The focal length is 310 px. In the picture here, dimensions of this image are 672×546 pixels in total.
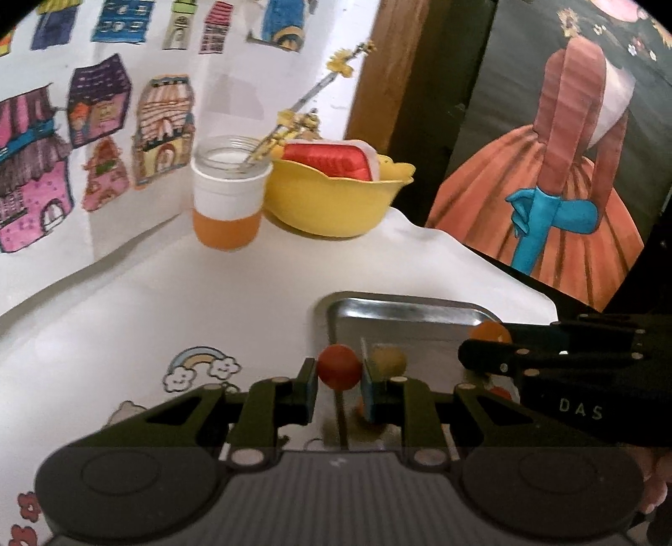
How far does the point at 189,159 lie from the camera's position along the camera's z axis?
0.911 feet

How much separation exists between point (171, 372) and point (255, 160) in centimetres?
21.2

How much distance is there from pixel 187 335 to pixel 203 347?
18mm

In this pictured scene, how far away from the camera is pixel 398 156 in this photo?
0.583 metres

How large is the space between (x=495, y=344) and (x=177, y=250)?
0.309 metres

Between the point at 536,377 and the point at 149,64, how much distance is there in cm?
33.6

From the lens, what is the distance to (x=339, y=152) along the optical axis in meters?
0.339

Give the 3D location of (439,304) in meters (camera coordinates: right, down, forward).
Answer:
(0.105, 0.013, 0.311)

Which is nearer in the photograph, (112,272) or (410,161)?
(112,272)

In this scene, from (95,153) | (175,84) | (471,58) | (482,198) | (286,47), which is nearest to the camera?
(95,153)

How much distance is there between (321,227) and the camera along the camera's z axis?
14.51 inches

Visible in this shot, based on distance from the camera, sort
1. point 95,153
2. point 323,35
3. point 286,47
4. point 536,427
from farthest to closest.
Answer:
point 323,35
point 286,47
point 95,153
point 536,427

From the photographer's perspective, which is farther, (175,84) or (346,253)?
(346,253)

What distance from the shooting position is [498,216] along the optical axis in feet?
2.166

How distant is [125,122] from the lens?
180mm

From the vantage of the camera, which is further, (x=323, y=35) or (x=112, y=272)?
(x=323, y=35)

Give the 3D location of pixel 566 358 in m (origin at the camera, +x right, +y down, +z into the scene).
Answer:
(0.108, 0.032, 0.116)

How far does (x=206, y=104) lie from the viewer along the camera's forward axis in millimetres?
263

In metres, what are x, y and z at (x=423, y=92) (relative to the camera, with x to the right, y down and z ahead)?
(0.186, -0.433, 0.558)

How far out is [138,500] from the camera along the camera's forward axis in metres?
0.038

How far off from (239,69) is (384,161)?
0.832ft

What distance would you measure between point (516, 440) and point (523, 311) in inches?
15.39

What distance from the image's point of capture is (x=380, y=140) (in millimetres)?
469
